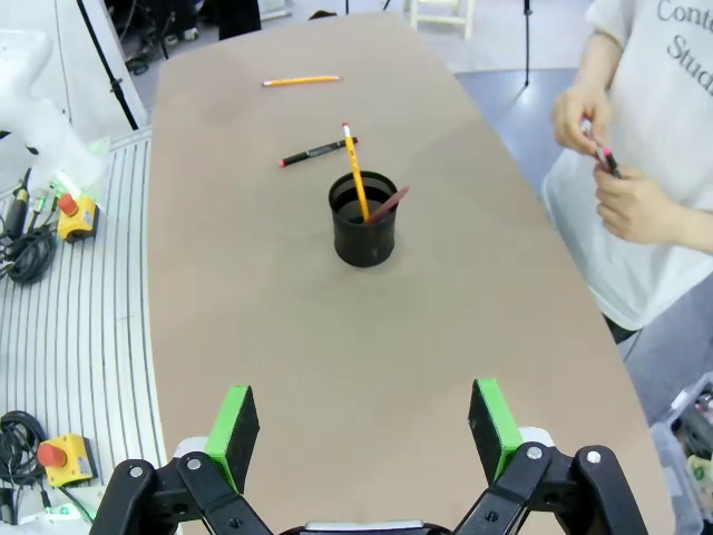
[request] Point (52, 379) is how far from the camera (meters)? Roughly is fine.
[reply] The depth is 0.60 m.
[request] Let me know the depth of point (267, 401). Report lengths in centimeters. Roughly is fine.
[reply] Somewhere near 46 cm.
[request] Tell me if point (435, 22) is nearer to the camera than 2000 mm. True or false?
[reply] false
